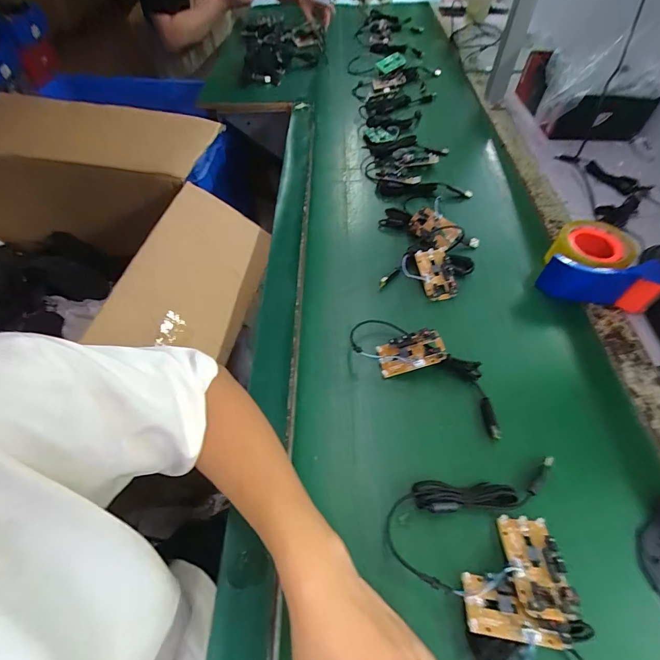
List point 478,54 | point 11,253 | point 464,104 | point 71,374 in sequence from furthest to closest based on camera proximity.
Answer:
point 478,54
point 464,104
point 11,253
point 71,374

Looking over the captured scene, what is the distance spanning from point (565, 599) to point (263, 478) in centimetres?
27.4

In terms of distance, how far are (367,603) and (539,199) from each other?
0.702 metres

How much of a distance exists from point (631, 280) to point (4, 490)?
0.658m

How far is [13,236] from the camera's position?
0.831m

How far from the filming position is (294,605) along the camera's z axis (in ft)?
0.861

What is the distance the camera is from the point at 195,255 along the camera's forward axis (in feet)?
2.040

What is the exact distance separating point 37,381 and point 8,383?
0.59 inches

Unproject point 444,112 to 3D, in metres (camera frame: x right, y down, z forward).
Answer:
(0.281, -0.535, 0.884)

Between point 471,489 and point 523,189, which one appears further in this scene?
point 523,189

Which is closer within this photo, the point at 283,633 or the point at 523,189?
the point at 283,633

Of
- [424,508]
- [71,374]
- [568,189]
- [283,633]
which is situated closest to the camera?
[71,374]

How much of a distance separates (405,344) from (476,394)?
0.103 meters

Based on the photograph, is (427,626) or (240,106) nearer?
(427,626)

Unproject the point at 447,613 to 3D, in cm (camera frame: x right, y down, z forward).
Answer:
(10.3, 24.8, 31.9)

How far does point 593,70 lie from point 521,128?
0.157m

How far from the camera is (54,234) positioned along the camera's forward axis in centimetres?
81.8

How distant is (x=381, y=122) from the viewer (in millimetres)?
831

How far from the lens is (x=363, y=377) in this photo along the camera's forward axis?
17.87 inches

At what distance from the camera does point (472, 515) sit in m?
0.365

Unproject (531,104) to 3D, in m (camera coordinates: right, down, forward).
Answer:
(0.493, -0.555, 0.883)

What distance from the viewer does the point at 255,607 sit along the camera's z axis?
0.323m

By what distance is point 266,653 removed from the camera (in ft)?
1.019
